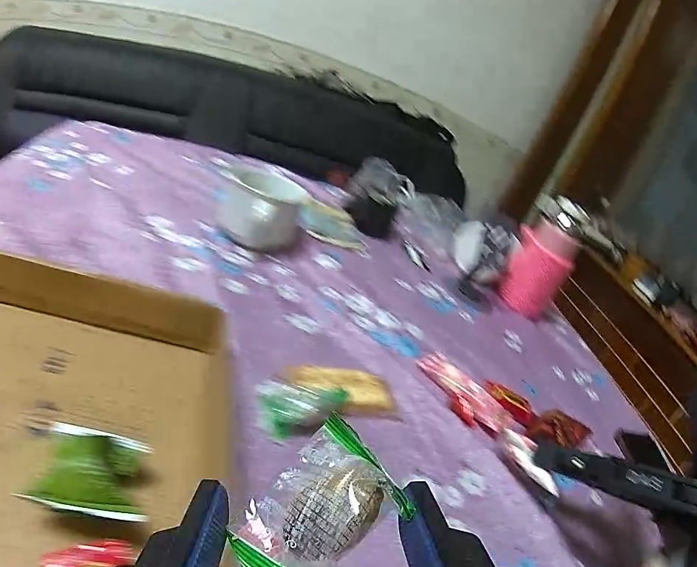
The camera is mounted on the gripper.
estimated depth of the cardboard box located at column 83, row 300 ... 26.2 cm
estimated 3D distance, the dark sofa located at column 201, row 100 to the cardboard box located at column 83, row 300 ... 130.2 cm
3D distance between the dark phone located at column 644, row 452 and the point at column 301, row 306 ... 46.3 cm
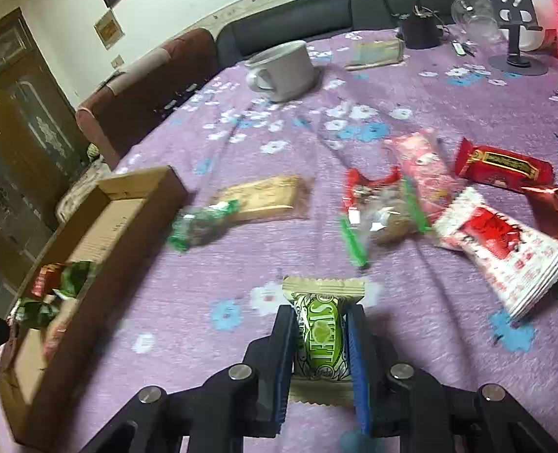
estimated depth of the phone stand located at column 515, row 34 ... 22.6 cm
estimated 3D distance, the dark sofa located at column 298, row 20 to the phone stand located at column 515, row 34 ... 130.0 cm
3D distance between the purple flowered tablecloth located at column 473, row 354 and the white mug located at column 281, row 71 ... 35.7 cm
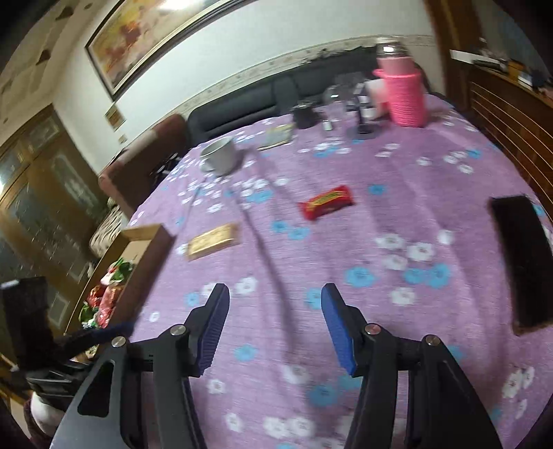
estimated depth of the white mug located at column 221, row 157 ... 42.2 cm
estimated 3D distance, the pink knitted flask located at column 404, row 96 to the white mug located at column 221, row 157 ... 38.9 cm
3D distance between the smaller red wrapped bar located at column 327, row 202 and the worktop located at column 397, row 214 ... 8.5 cm
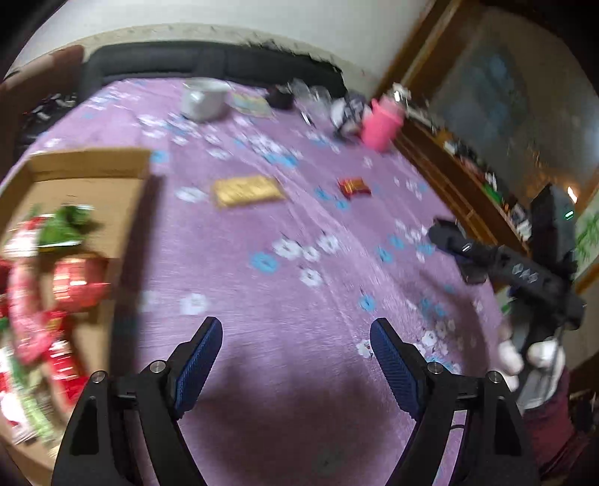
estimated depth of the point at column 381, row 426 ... 14.4 cm
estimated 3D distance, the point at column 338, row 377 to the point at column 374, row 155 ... 49.9 cm
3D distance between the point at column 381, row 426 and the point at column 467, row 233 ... 101.7 cm
